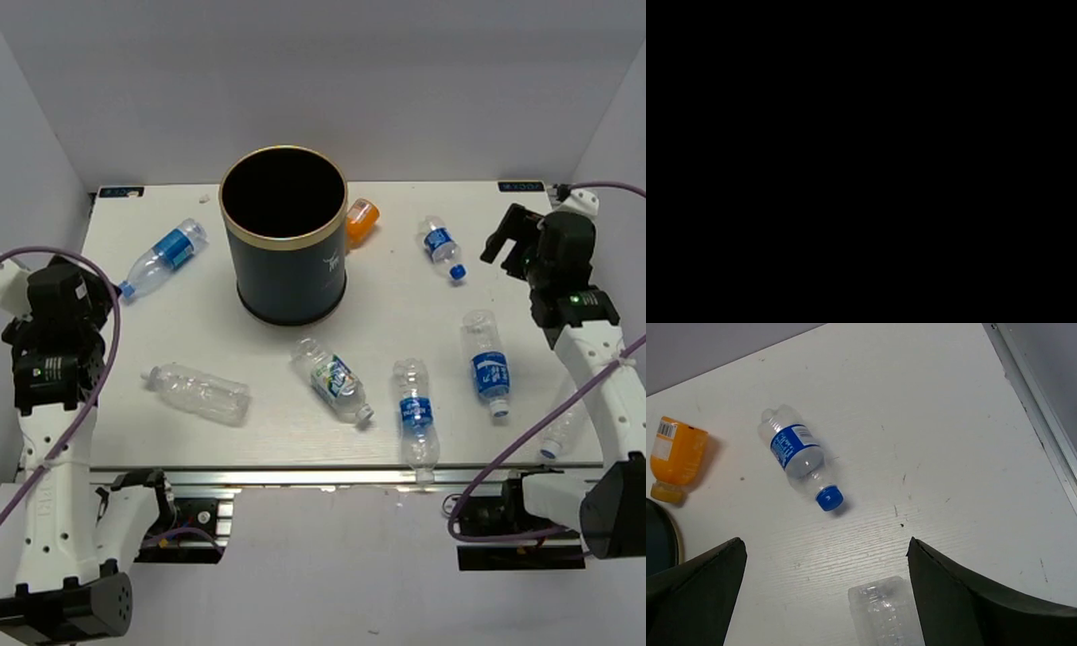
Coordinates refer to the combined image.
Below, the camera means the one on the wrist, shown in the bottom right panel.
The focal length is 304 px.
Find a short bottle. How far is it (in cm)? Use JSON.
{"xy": [799, 454], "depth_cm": 36.8}
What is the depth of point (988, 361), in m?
0.399
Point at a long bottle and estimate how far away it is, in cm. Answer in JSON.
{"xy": [893, 639], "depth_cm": 34.0}
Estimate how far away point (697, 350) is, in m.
0.477
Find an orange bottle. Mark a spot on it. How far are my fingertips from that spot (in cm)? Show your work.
Where the fingertips would meet: pixel (826, 546), depth ≈ 14.9 cm
Orange bottle: pixel (675, 454), depth ≈ 41.4 cm
Ahead = object depth − fingertip depth = 41.4 − 14.9 = 26.5 cm
Right of the fingertips ≈ -21.9 cm
Down from the fingertips ≈ -9.7 cm
Distance = √(ahead² + right² + down²) = √(26.5² + (-21.9)² + (-9.7)²) = 35.7 cm
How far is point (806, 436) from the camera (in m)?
0.380
